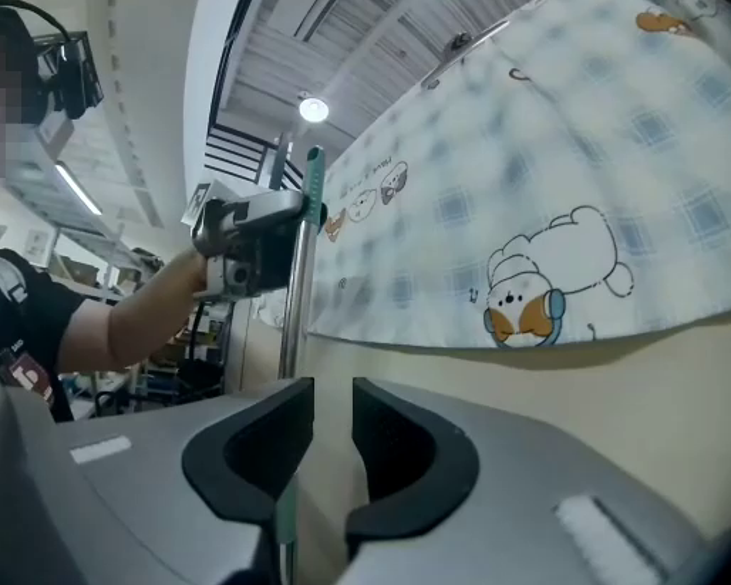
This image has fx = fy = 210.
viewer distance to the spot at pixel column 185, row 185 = 137.0 centimeters.
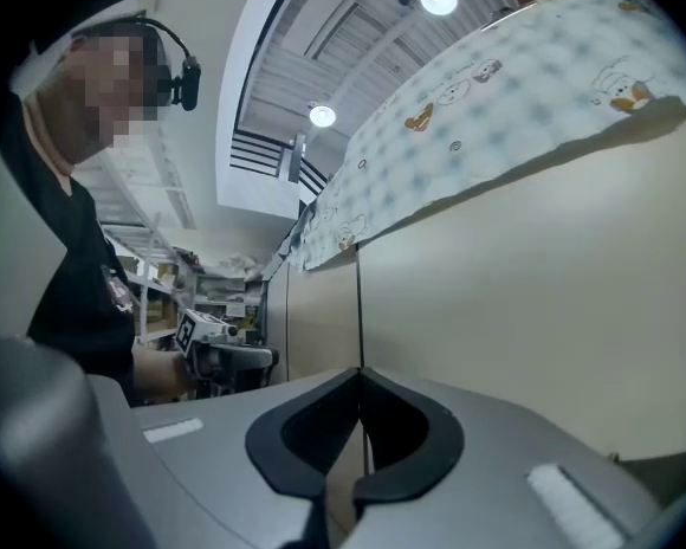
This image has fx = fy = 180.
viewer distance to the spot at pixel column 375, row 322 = 39.0 centimeters.
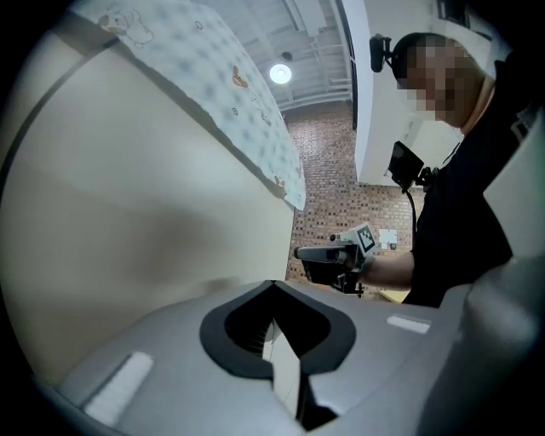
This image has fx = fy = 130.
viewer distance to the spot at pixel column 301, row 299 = 7.2 centimeters.
